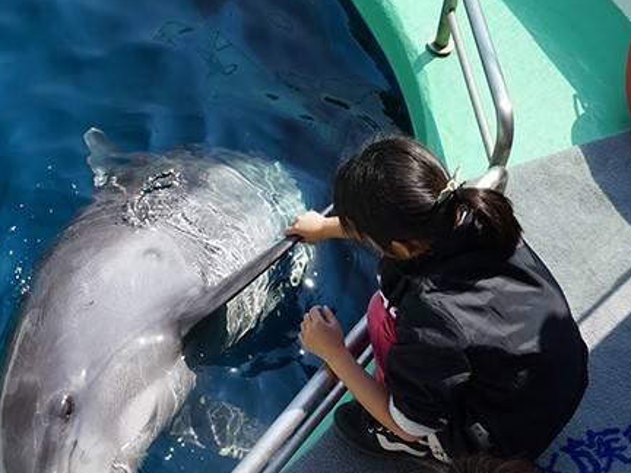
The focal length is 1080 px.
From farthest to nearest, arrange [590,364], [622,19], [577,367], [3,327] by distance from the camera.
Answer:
[622,19], [3,327], [590,364], [577,367]

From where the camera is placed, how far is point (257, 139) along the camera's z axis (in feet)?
19.0

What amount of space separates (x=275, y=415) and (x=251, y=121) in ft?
6.20

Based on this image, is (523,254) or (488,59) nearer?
(523,254)

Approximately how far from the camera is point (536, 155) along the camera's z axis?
500 centimetres

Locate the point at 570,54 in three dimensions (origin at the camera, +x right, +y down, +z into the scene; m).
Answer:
(1.33, -0.95, 5.60)

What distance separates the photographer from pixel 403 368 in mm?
3028

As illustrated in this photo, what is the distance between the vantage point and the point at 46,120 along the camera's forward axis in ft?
19.0

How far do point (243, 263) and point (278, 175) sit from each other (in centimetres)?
67

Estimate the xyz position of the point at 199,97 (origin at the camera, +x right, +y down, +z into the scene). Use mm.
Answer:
(-640, -770, 6008)

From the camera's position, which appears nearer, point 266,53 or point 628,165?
point 628,165

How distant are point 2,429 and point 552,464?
2.06 m

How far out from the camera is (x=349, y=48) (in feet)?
20.7

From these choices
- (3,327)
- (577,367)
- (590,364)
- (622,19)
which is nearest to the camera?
(577,367)

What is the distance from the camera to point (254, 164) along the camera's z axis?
221 inches

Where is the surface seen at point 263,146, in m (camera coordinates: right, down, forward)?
(-0.27, -0.48, 5.74)

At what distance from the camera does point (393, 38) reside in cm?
582

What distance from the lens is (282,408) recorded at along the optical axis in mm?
4632

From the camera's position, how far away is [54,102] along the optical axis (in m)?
5.90

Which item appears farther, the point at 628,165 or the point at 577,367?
the point at 628,165

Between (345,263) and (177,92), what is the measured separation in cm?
155

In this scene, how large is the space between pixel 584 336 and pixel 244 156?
2209 mm

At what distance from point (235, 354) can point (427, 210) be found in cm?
209
